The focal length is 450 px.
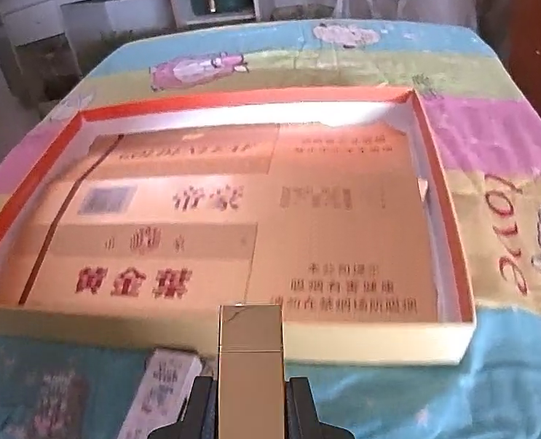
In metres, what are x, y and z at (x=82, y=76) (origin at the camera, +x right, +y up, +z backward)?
(-0.833, 0.667, -1.836)

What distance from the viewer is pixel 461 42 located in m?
0.524

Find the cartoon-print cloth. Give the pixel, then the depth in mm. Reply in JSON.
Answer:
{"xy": [540, 373], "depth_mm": 185}

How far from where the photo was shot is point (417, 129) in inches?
12.66

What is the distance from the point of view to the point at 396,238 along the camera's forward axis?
0.258m

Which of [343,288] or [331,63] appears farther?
[331,63]

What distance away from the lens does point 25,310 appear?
211mm

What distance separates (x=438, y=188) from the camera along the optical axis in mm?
261

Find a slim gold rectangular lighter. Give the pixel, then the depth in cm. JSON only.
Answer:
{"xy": [253, 402], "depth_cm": 10.3}

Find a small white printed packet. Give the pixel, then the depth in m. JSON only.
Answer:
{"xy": [158, 402], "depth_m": 0.189}

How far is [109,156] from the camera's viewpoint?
370 mm

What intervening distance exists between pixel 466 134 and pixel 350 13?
3.412 ft

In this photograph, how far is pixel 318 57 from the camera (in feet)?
1.614

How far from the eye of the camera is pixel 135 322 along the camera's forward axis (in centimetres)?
20.4

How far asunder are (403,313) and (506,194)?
137 mm

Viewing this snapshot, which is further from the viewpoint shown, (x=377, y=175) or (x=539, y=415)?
(x=377, y=175)

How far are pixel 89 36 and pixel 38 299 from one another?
1.935m

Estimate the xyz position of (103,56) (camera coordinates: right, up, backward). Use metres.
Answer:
(-0.766, 0.783, -1.913)

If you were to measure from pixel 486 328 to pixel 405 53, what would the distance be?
0.385 m

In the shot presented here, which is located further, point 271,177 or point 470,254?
point 271,177
